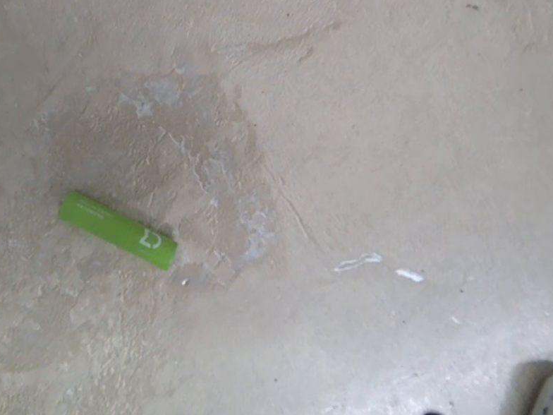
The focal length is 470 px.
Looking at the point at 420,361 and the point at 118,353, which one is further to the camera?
the point at 420,361

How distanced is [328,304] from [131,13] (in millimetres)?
123

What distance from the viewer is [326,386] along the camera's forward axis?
0.615ft

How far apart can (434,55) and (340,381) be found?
4.59 inches

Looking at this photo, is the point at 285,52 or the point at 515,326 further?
the point at 515,326

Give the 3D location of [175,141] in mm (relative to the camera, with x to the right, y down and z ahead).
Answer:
(-38, -23, 169)

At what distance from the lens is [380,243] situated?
0.19 meters

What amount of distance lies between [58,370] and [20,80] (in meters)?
0.10

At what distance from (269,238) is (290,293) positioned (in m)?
0.02

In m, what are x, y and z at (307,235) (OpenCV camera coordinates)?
(0.009, 0.009, 0.181)

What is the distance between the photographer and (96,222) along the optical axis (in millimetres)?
158

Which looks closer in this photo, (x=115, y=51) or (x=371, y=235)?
(x=115, y=51)

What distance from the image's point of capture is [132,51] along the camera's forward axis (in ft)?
0.54

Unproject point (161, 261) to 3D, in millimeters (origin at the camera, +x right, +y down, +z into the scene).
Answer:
(-41, 17, 162)

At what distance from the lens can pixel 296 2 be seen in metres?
0.17

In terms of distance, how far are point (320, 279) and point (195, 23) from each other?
0.324 ft

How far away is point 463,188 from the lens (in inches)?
7.51

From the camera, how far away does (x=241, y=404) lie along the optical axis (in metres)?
0.18

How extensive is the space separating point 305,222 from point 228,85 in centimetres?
5.5

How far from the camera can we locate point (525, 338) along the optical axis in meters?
0.20

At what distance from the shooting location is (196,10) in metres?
0.17
